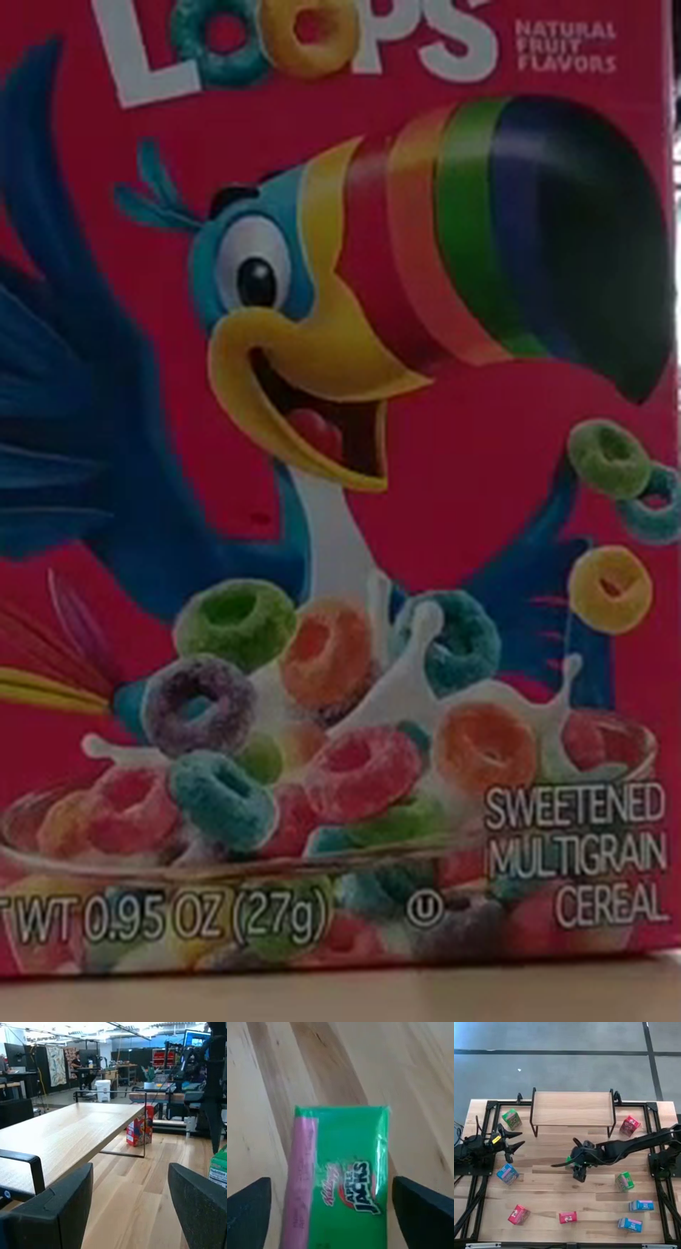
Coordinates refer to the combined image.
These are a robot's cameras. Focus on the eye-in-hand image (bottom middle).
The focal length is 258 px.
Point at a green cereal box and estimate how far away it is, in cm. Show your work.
Location: (335, 1193)
Endpoints: (286, 1188), (387, 1196)
Apparent size = √((387 - 286)² + (1196 - 1188)²) = 101 px
Physical size ≈ 4.0 cm
Depth = focal length · physical size / apparent size = 258 · 4.0 / 101 = 10.2 cm
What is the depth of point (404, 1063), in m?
0.250
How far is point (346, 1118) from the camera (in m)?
0.110
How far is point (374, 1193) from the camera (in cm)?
9.9
